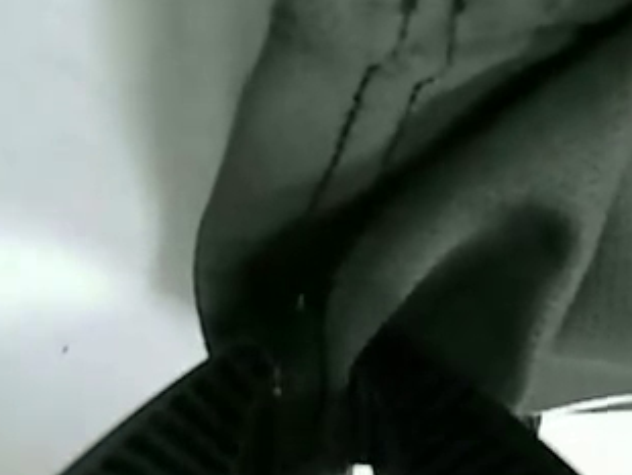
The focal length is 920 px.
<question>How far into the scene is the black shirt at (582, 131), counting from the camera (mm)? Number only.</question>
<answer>112</answer>
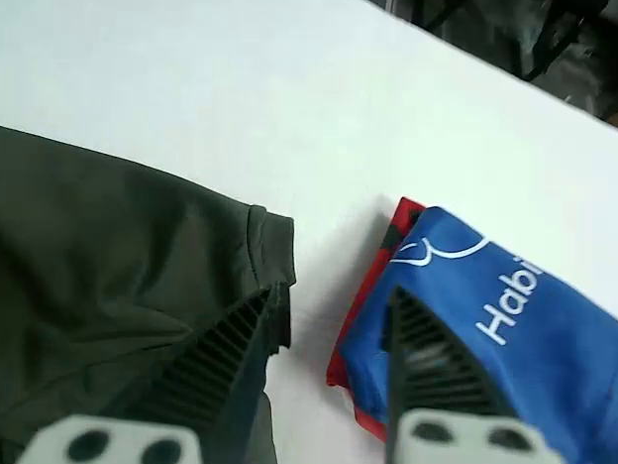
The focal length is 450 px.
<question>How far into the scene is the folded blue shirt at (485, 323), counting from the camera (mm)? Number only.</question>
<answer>251</answer>
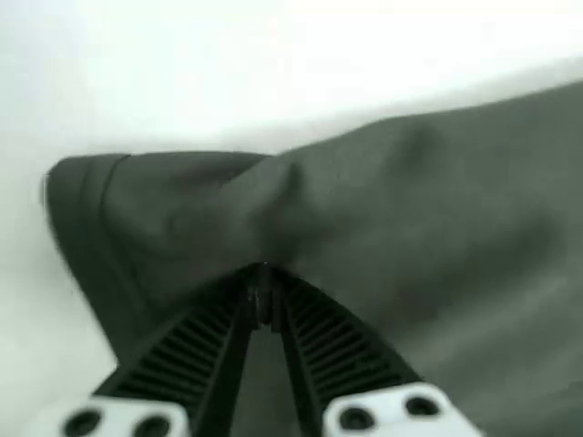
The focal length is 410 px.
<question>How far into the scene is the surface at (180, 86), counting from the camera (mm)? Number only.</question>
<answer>132</answer>
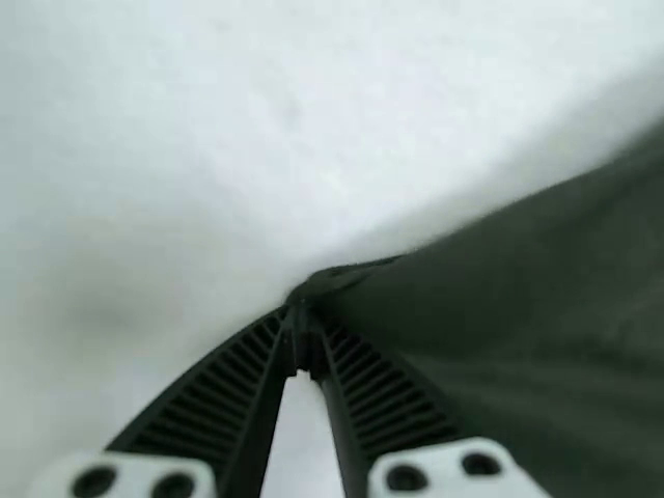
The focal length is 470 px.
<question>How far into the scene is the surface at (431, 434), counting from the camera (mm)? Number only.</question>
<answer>83</answer>
